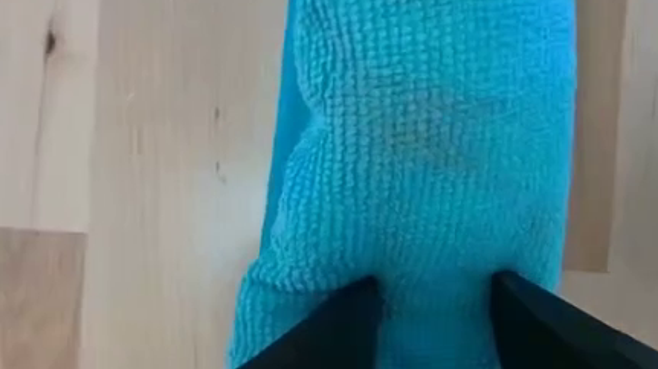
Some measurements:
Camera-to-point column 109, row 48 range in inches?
5.3 inches
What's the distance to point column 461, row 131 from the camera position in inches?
3.9 inches
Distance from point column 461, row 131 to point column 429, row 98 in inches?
0.4 inches
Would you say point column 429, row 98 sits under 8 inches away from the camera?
yes
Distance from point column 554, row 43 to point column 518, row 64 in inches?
0.4 inches
